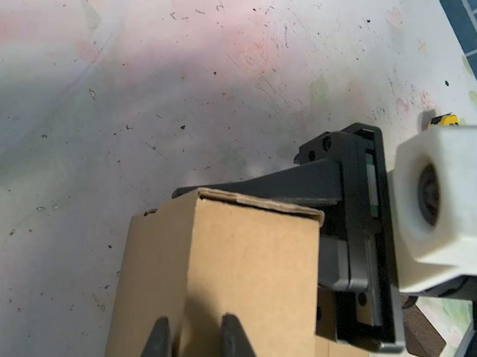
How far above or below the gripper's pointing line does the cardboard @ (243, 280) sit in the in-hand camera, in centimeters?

0.4 centimeters up

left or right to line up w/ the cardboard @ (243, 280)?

right

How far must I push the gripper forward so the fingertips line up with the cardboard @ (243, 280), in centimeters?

1.4 centimeters

